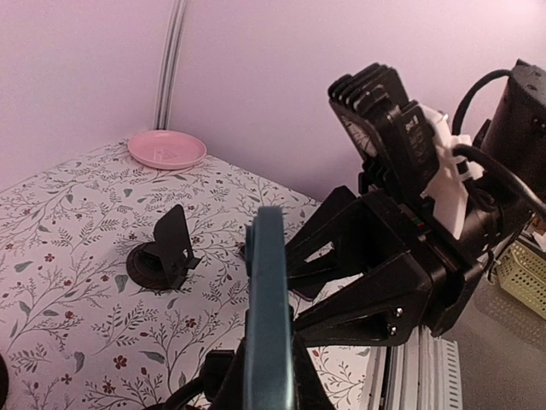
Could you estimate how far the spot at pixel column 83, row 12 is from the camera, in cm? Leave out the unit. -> 41.3
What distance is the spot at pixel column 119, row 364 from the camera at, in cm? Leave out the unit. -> 26.0
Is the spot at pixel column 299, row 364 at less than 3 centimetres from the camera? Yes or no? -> no
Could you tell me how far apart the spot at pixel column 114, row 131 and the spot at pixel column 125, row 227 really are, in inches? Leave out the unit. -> 13.9
